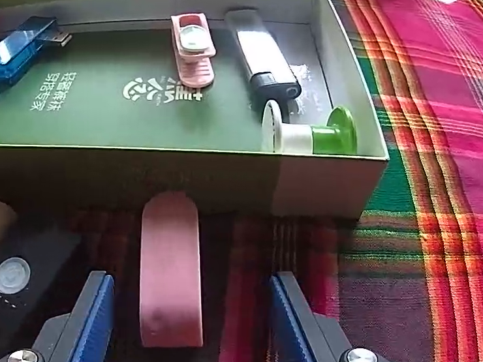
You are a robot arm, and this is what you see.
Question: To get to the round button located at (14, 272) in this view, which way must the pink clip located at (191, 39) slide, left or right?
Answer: Left

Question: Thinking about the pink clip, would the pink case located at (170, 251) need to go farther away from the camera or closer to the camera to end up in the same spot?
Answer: Farther

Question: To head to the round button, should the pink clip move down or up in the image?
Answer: Down

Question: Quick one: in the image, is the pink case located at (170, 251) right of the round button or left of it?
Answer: Right

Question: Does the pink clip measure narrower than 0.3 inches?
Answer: No

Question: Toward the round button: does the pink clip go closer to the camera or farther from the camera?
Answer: Closer

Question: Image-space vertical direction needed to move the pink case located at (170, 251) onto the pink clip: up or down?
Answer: Up

